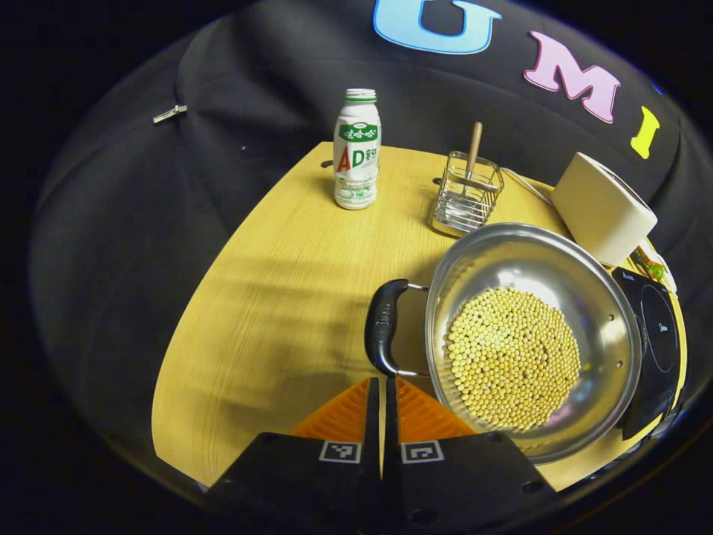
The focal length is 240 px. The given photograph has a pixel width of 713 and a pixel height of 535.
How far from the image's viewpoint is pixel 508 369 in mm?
180

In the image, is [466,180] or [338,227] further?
[338,227]

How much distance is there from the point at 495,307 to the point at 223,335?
288 mm

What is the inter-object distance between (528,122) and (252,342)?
80.0 centimetres

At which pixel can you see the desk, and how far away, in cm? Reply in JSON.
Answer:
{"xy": [278, 298], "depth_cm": 23.4}

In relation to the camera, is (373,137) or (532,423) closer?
(532,423)

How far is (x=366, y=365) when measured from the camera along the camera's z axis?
193 mm

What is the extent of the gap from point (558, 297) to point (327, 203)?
0.358m

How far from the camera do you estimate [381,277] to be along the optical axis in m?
0.255

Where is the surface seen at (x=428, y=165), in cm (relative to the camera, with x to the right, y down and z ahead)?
(14.8, -24.8, 44.6)

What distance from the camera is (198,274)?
589 millimetres

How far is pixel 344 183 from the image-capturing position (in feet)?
0.965

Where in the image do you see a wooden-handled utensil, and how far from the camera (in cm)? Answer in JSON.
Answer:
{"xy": [473, 145], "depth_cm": 27.4}

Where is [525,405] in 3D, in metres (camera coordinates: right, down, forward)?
(0.160, 0.154, 0.150)

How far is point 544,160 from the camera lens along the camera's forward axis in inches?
18.61

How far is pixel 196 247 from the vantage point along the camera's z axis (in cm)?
55.8

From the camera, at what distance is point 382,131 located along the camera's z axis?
533 mm

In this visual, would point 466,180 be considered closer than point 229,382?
No

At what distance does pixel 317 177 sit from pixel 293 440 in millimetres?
409
